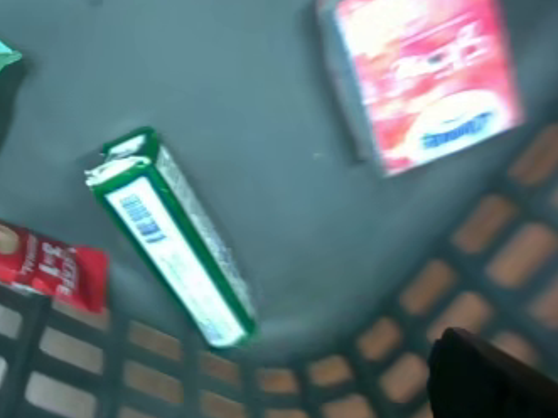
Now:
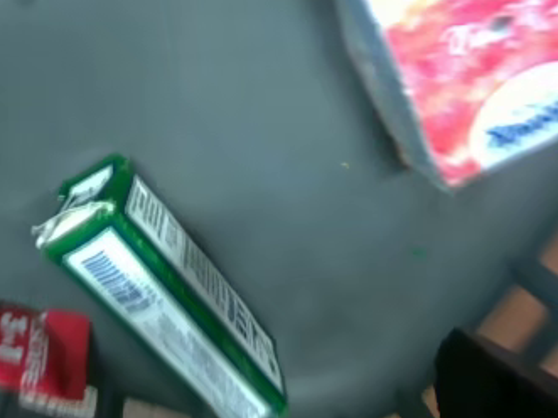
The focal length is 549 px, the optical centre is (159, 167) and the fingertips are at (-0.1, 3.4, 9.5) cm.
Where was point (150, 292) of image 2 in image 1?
[167, 229]
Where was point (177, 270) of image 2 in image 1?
[188, 215]
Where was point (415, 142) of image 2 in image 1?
[368, 139]
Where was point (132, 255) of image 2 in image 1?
[157, 199]
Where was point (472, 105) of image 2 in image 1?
[411, 116]
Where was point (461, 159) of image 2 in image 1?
[399, 155]
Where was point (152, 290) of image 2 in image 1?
[168, 228]
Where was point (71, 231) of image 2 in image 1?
[115, 176]
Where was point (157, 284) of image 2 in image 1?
[173, 223]
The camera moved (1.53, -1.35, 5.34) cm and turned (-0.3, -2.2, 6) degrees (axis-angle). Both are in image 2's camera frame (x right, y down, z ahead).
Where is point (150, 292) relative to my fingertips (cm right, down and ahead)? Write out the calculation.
In image 1: (167, 229)
Lens distortion: small
With the camera's turn undone = (167, 229) rotated by (0.3, 2.2, -6) degrees = (194, 224)
Parallax in y = 224 − 292 = -68 px
Pixels from centre = 224 − 167 = 57 px
Depth = (focal length × move down − pixels from centre × move ahead) ÷ parallax = (549 × (-1.35) − 57 × 5.34) ÷ (-68) = (-741.15 − 304.38) ÷ (-68) = -1045.53 ÷ (-68) = 15.4 cm
Right of the camera = (x − centre x) × depth ÷ focal length = (150 − 159) × 15.4 ÷ 549 = -0.3 cm
Down from the camera = (y − centre y) × depth ÷ focal length = (292 − 167) × 15.4 ÷ 549 = 3.5 cm
From the fingertips = (right, down, depth) − fingertips = (-0.3, 3.5, 15.4) − (-0.1, 3.4, 9.5) = (-0.2, 0.1, 5.9) cm
Would closing now pinch that exact spot? no
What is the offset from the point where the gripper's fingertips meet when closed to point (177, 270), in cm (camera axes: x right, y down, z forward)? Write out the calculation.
In image 1: (188, 215)
Lens distortion: small
With the camera's turn undone = (188, 215) rotated by (0.3, 2.2, -6) degrees = (214, 208)
Parallax in y = 208 − 270 = -62 px
Pixels from centre = 208 − 167 = 41 px
Depth = (focal length × move down − pixels from centre × move ahead) ÷ parallax = (549 × (-1.35) − 41 × 5.34) ÷ (-62) = (-741.15 − 218.94) ÷ (-62) = -960.09 ÷ (-62) = 15.5 cm
Right of the camera = (x − centre x) × depth ÷ focal length = (177 − 159) × 15.5 ÷ 549 = 0.5 cm
Down from the camera = (y − centre y) × depth ÷ focal length = (270 − 167) × 15.5 ÷ 549 = 2.9 cm
From the fingertips = (right, down, depth) − fingertips = (0.5, 2.9, 15.5) − (-0.1, 3.4, 9.5) = (0.6, -0.5, 6.0) cm
Would closing now pinch that exact spot? no
